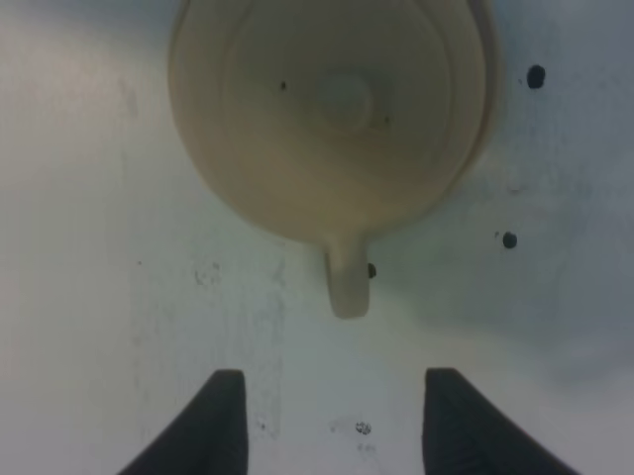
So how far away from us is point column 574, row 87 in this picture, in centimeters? Approx. 21.5 cm
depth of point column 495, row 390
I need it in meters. Approx. 0.252 m
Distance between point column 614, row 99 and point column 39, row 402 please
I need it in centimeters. Approx. 25.0 cm
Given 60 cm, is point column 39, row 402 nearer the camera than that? Yes
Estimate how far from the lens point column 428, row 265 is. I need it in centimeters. Approx. 23.4 cm
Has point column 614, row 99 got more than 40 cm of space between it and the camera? No
